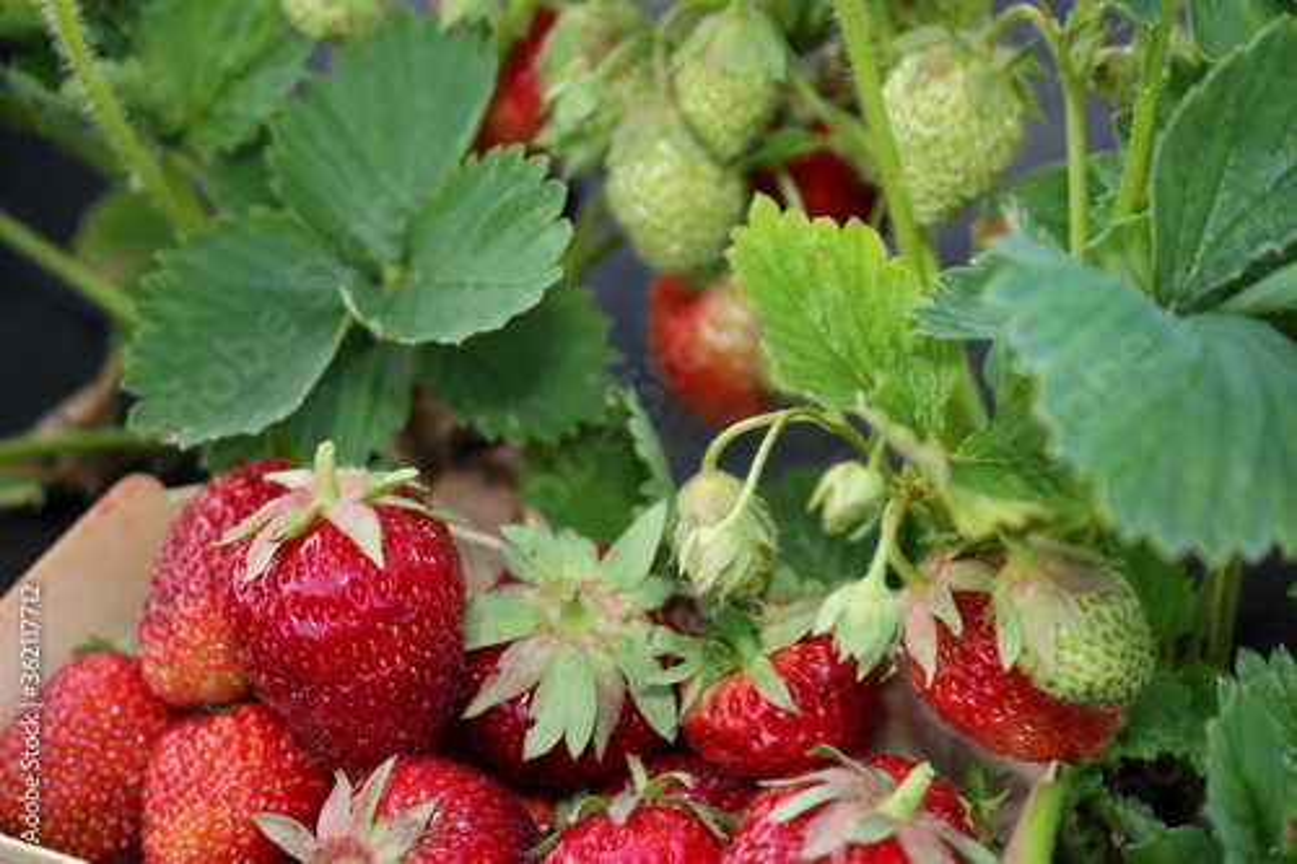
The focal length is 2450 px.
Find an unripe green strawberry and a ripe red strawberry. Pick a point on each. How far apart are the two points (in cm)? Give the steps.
Unripe green strawberry: at (953, 125), depth ≈ 37.5 cm
Ripe red strawberry: at (351, 616), depth ≈ 33.9 cm
Gap across the image ≈ 11.4 cm
Depth gap = 37.5 − 33.9 = 3.6 cm
Straight-line distance = √(gap across the image² + depth gap²) = √(11.4² + 3.6²) = 12.0 cm
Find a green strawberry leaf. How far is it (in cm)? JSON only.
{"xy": [382, 133], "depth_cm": 43.1}
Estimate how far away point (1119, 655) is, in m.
0.316
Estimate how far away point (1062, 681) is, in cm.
31.6
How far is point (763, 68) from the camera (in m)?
0.398
